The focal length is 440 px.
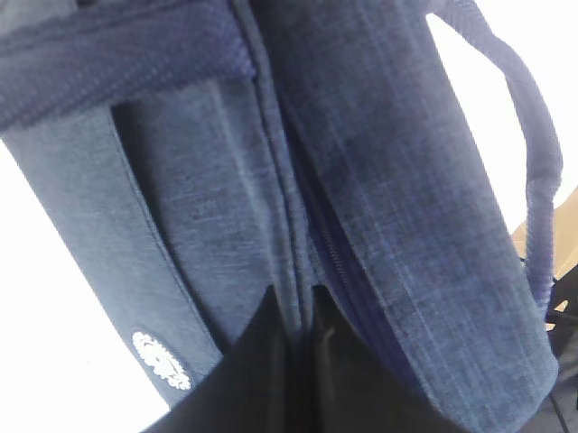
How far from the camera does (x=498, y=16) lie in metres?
0.40

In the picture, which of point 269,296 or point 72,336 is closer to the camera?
point 269,296

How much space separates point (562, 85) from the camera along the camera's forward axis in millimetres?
460

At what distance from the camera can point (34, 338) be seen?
239 mm

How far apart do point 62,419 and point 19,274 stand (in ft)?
0.28

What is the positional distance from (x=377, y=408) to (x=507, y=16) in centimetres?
43.8

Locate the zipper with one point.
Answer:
[329, 253]

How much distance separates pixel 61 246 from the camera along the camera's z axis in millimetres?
243

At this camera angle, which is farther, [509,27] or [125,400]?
[509,27]

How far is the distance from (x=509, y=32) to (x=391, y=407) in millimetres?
436

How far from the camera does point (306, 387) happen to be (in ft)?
0.30

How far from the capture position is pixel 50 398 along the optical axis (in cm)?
24.4

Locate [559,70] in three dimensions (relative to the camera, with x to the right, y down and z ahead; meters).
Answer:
(0.276, -0.134, 0.456)

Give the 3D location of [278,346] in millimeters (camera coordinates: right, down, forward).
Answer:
(-2, 28, 86)

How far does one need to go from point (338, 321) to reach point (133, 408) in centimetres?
22.1

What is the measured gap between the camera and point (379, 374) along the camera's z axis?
0.08m

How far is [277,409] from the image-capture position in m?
0.07
